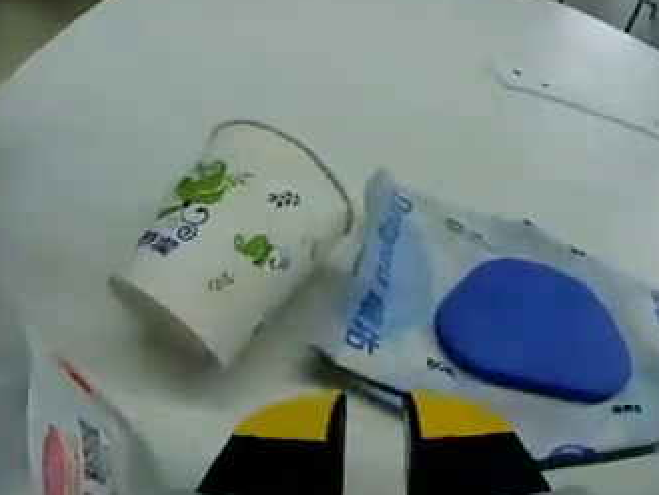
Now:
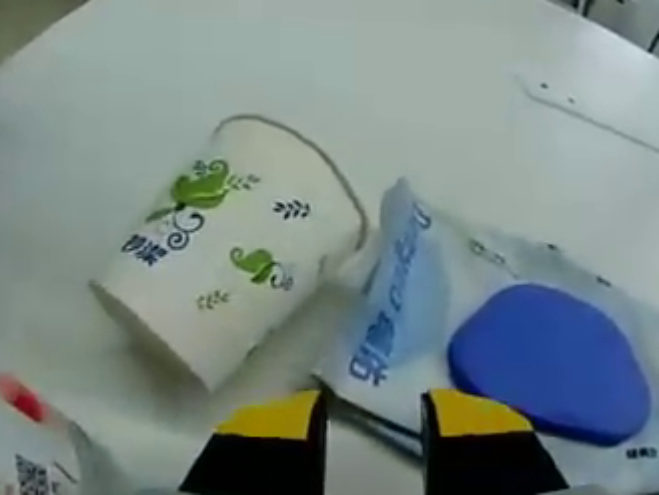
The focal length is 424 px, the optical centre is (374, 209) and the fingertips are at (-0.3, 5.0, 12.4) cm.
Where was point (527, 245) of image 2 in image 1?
[504, 223]
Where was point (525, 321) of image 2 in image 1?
[505, 291]
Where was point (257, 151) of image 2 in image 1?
[250, 151]
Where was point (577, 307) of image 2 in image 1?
[554, 276]
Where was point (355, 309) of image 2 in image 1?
[346, 288]
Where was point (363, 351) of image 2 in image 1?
[356, 324]
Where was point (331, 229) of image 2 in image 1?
[320, 216]
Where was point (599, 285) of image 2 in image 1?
[574, 255]
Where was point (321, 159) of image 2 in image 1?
[307, 155]
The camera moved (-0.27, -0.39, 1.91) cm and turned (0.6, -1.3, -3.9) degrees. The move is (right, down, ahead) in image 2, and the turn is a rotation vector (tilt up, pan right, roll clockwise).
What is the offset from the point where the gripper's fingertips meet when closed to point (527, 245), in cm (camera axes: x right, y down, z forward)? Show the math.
Same point in image 1: (504, 223)
Lens distortion: too large to triangulate
Estimated depth ~ 21.2 cm
Right of the camera ~ 8.1 cm
Down from the camera ~ 1.9 cm
From the fingertips = (right, down, depth) - fingertips = (8.1, 1.9, 21.2) - (-0.3, 5.0, 12.4) = (8.4, -3.1, 8.8) cm
Would the fingertips close on that exact spot? no
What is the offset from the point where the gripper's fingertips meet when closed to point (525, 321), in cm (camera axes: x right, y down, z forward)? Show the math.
Same point in image 1: (505, 291)
Lens distortion: too large to triangulate
Estimated depth ~ 17.7 cm
Right of the camera ~ 6.8 cm
Down from the camera ~ 5.1 cm
From the fingertips = (right, down, depth) - fingertips = (6.8, 5.1, 17.7) - (-0.3, 5.0, 12.4) = (7.1, 0.1, 5.3) cm
Would the fingertips close on that exact spot? no
